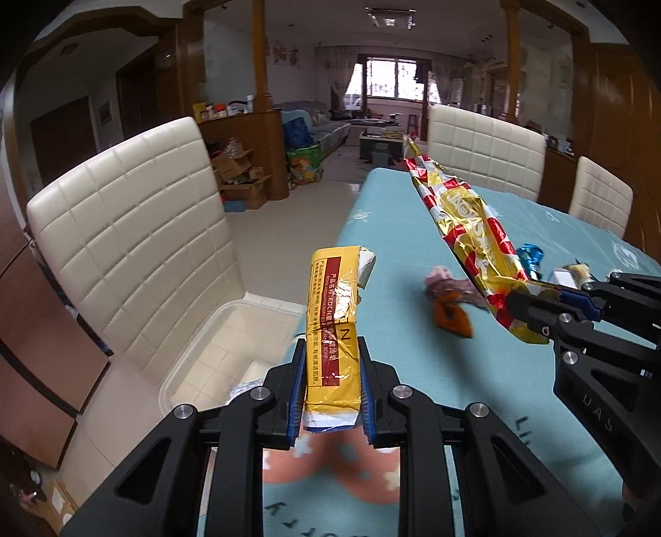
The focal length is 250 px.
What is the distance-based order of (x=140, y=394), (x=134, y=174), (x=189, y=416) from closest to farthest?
(x=189, y=416), (x=134, y=174), (x=140, y=394)

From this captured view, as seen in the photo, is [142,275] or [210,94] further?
[210,94]

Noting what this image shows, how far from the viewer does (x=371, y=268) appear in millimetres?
123

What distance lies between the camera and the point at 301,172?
2440mm

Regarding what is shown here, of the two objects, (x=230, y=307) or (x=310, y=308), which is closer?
(x=310, y=308)

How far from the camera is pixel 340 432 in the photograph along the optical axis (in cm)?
16.1

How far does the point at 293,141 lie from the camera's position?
7.704 feet

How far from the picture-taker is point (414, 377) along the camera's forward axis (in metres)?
0.192

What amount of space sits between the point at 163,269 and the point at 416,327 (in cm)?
44.8

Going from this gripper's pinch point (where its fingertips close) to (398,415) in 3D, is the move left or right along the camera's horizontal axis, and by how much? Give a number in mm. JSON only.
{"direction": "right", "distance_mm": 21}

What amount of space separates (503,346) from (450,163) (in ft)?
1.997

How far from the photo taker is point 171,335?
0.452 meters

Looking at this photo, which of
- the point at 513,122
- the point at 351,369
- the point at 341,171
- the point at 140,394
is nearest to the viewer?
the point at 351,369

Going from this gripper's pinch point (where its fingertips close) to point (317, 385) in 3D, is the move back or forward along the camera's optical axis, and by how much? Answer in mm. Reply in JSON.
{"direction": "back", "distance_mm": 39}

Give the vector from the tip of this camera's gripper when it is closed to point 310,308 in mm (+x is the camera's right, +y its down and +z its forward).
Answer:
(-8, -23, -22)

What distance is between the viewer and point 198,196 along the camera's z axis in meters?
0.455

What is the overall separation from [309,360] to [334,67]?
6.148 meters

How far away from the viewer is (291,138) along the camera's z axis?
7.662 ft

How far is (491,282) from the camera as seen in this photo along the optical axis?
0.138m

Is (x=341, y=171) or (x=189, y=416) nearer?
(x=189, y=416)

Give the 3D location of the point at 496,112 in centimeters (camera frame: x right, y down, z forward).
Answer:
(261.3, -265.0, 268.3)

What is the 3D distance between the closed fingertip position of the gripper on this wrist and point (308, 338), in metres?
0.032

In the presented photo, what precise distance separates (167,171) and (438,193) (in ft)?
1.504

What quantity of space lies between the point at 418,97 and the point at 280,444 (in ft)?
20.166

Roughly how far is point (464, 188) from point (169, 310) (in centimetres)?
53.0

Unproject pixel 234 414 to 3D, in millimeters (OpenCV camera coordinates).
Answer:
(-29, 40, 64)

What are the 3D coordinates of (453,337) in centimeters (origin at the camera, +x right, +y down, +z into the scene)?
(11.9, 5.5, 22.0)
